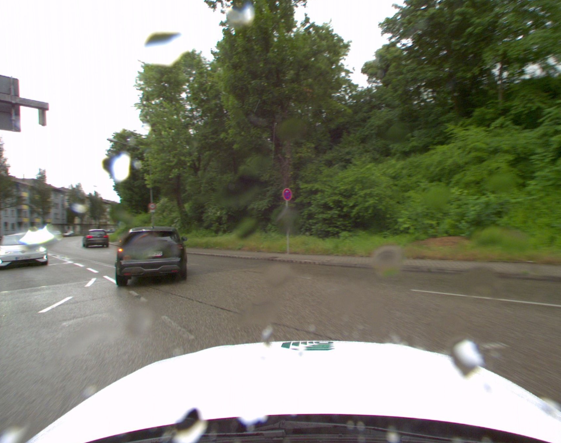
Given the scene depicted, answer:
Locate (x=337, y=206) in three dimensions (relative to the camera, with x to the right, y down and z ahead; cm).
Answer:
(317, -81, 1742)

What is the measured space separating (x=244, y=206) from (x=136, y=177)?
34.2 metres

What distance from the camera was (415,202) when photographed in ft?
54.2

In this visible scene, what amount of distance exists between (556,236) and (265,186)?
17897mm

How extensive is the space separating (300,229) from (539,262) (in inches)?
521

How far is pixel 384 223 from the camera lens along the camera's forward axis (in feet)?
53.0

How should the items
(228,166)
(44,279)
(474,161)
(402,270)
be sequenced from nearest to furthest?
(402,270)
(44,279)
(474,161)
(228,166)

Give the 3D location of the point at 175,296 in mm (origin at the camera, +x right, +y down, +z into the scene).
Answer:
(-2641, 1885, 8344)

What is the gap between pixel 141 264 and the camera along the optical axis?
824 cm

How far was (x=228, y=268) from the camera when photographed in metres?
11.9

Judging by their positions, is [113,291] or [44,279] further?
[44,279]

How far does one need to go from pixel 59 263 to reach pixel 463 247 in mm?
18531

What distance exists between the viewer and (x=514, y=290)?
251 inches

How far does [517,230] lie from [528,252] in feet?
9.05

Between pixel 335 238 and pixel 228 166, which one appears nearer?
pixel 335 238

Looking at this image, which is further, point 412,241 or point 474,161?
point 474,161

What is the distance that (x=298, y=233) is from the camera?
20163 mm

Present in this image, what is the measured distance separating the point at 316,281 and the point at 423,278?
2868 mm

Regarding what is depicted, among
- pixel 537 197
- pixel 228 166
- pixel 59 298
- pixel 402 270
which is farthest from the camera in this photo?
pixel 228 166

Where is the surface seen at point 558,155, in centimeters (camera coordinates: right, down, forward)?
(1347, -314, 1445)

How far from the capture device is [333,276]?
9.29 m

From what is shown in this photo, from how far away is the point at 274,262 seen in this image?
13.6 m

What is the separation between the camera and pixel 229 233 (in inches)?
1057
